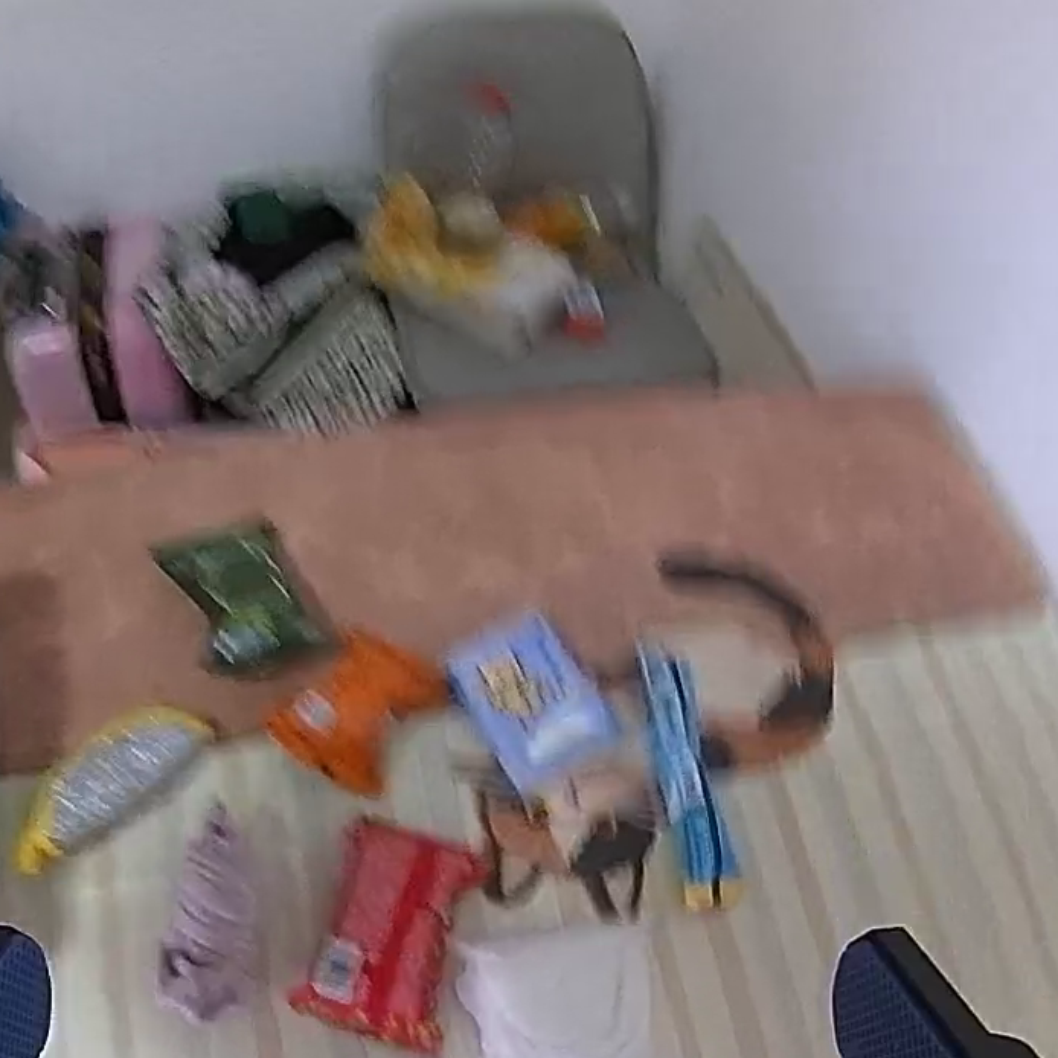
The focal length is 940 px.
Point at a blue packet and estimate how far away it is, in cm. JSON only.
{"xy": [531, 697], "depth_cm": 54.5}
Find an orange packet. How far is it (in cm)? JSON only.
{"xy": [351, 702], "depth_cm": 52.7}
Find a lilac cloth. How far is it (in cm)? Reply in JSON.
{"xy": [211, 903], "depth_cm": 47.5}
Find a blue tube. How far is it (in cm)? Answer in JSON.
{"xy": [685, 772], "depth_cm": 53.6}
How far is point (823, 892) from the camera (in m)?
0.522
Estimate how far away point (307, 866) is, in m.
0.520
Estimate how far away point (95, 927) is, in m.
0.494
